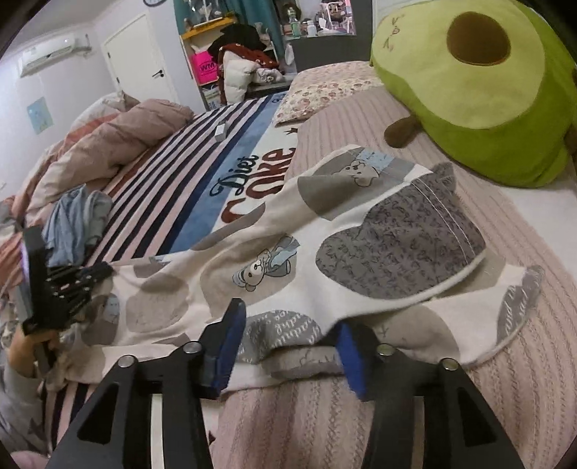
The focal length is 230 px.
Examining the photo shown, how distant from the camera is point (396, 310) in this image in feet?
0.319

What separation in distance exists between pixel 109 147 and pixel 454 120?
3.148ft

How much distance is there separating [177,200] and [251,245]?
1.087 ft

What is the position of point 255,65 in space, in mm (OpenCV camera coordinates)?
(-245, -1285, 1374)

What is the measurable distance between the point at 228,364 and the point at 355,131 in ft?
1.002

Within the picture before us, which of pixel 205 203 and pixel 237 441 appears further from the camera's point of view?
pixel 205 203

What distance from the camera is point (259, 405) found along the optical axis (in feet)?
0.335

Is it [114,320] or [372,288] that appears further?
[114,320]

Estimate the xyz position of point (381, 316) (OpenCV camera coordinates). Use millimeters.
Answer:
(44, 39, 98)

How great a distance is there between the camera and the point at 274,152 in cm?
47.2

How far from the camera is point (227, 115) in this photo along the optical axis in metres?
0.838

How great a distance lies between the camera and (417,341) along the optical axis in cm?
8.1

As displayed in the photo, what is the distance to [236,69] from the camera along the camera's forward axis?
136.8 centimetres

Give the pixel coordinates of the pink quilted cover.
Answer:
(515, 366)

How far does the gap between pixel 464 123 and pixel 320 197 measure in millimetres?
178

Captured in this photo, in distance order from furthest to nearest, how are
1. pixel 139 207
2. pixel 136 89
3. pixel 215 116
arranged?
1. pixel 136 89
2. pixel 215 116
3. pixel 139 207

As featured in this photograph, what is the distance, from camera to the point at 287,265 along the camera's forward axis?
0.523 feet

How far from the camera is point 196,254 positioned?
0.209m
